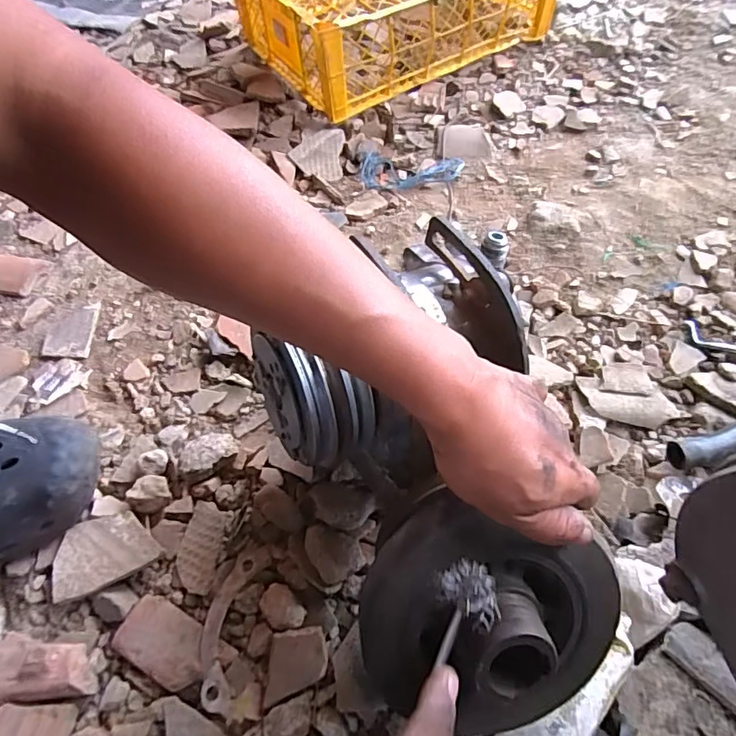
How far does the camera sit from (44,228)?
642mm

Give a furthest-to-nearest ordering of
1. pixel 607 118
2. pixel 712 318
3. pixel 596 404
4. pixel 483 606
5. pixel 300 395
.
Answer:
1. pixel 607 118
2. pixel 712 318
3. pixel 596 404
4. pixel 300 395
5. pixel 483 606

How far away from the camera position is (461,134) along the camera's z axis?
2.321 feet

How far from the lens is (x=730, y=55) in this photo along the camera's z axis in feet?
2.560

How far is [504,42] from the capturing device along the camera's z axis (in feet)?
2.573

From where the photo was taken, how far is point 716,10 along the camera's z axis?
0.866 meters

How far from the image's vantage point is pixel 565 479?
272mm

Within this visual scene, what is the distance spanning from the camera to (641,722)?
0.364 metres

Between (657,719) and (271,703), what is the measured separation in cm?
26.3

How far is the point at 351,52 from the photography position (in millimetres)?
725

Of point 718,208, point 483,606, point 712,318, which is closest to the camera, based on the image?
point 483,606

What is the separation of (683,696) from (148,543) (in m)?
0.410

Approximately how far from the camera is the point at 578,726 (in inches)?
14.05

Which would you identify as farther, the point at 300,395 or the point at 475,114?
the point at 475,114

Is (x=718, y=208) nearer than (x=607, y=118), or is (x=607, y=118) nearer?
(x=718, y=208)

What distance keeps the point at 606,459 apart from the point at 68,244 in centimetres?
65.2

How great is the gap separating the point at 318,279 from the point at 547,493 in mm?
157

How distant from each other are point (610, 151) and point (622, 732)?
0.658 m

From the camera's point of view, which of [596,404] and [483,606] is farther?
[596,404]

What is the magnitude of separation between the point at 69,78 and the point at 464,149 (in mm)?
610

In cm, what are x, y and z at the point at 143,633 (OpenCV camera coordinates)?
(-16.9, 19.6, 41.6)

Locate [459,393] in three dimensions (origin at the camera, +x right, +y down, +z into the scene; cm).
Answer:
(4.4, 1.1, 24.2)

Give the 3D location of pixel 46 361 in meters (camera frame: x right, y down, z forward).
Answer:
(-0.330, -0.011, 0.532)
